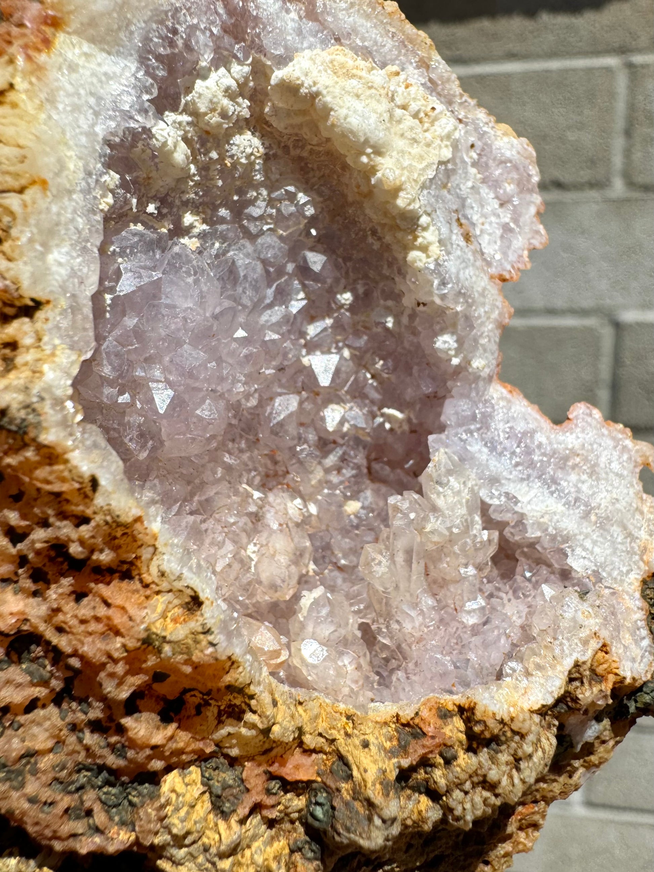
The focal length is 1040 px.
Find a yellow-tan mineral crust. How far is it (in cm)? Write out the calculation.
Location: (370, 137)
Endpoints: (302, 51), (438, 254)
Size in pixels = √((438 - 302)² + (254 - 51)²) = 244 px
Physical size ≈ 3.2 cm
Depth = focal length · physical size / size in pixels = 1040 · 3.2 / 244 = 13.6 cm
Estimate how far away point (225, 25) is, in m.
0.133
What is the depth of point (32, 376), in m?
0.118
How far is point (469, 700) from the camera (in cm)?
13.4
